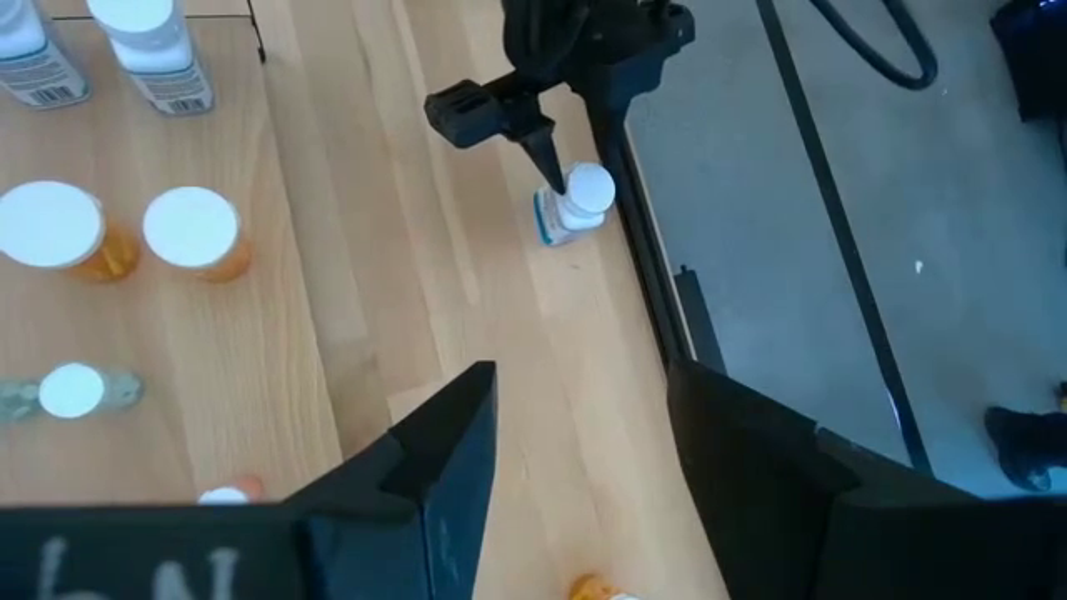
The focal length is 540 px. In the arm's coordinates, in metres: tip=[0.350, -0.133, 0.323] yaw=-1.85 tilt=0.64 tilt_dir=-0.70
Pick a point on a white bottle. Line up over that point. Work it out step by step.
White bottle: pixel (142, 24)
Where the gripper would land: (418, 412)
Offset right in the picture ≈ -0.167 m
Offset up in the picture ≈ 0.197 m
Picture right, in the arm's axes = (cos(yaw), sin(yaw)) = (cos(-1.85), sin(-1.85)) = (-0.276, -0.961)
Picture up, in the arm's axes = (-sin(yaw), cos(yaw)) = (0.961, -0.276)
Move = offset right × picture right + offset up × picture up = -0.167 × (-0.276, -0.961) + 0.197 × (0.961, -0.276) = (0.235, 0.106) m
Target = tip + move = (0.350, -0.133) + (0.235, 0.106) = (0.585, -0.027) m
Length of the move = √(0.235² + 0.106²) = 0.258 m
Lined up before the move (within 0.02 m)? 0.258 ≥ 0.02, so no
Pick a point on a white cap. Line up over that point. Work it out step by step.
White cap: pixel (54, 227)
Where the gripper would land: (418, 412)
Offset right in the picture ≈ -0.198 m
Offset up in the picture ≈ 0.089 m
Picture right, in the arm's axes = (cos(yaw), sin(yaw)) = (cos(-1.85), sin(-1.85)) = (-0.276, -0.961)
Picture up, in the arm's axes = (-sin(yaw), cos(yaw)) = (0.961, -0.276)
Move = offset right × picture right + offset up × picture up = -0.198 × (-0.276, -0.961) + 0.089 × (0.961, -0.276) = (0.140, 0.166) m
Target = tip + move = (0.350, -0.133) + (0.140, 0.166) = (0.490, 0.033) m
Length of the move = √(0.140² + 0.166²) = 0.217 m
Lined up before the move (within 0.02 m)? 0.217 ≥ 0.02, so no
